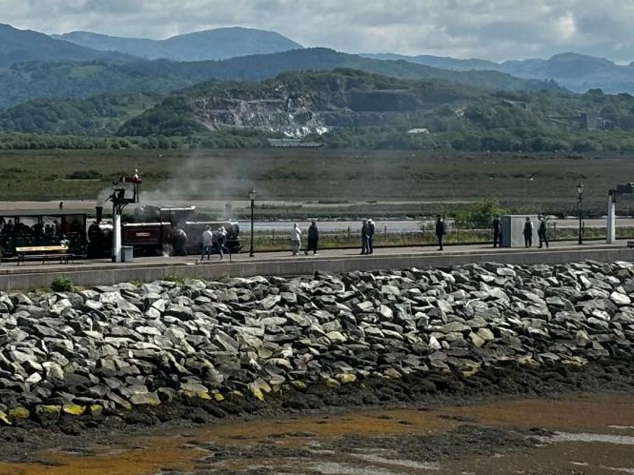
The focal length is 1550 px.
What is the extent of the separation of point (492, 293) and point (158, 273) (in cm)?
1259

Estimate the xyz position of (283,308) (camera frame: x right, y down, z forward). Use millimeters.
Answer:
(-1144, 2393, 52427)

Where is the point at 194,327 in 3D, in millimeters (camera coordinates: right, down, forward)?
(-3865, 2834, 48550)

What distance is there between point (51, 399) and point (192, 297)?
10.9m

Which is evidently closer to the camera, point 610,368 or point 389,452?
point 389,452

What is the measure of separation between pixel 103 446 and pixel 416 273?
2295cm

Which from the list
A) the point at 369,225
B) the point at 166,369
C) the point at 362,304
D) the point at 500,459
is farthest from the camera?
the point at 369,225

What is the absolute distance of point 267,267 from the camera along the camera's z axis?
56.5 meters

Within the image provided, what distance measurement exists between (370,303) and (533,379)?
7036mm

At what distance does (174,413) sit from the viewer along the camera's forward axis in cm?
4225

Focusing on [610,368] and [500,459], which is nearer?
[500,459]

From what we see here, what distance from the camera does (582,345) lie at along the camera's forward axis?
54.7 metres

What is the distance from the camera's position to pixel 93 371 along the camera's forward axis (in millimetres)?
43889

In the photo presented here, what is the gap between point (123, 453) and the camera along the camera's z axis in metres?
37.4

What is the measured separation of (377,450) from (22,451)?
876 centimetres

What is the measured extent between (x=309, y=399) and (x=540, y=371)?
9.36 metres

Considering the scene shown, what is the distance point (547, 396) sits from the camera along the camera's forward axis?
158ft

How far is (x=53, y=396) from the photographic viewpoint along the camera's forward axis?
41906mm

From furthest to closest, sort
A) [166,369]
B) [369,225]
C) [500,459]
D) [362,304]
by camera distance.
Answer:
[369,225] > [362,304] > [166,369] > [500,459]

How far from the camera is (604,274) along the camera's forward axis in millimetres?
63166

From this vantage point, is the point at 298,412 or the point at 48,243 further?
the point at 48,243

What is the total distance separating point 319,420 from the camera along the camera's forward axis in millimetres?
42970

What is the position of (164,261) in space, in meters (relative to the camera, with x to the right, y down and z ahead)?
(-5.96, 0.96, 60.38)
